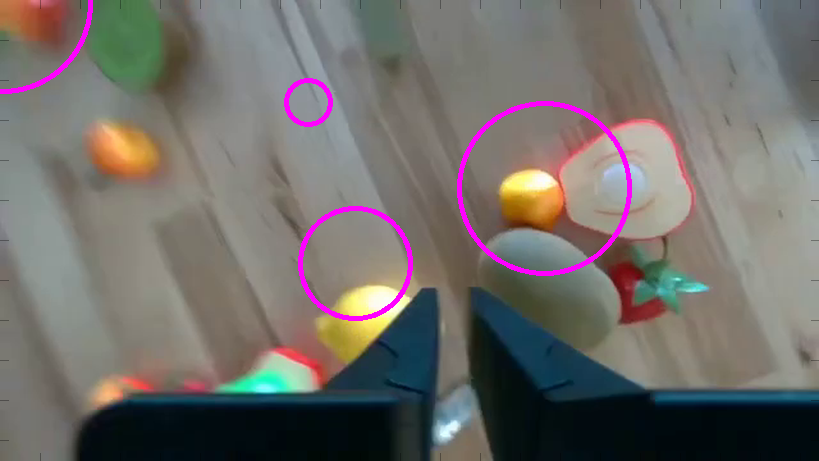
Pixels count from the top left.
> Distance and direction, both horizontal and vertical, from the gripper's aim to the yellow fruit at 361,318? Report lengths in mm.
Left by 38 mm, then down by 55 mm.
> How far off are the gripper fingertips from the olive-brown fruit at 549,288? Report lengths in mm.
87 mm.
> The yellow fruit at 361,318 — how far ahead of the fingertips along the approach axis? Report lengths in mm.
78 mm.
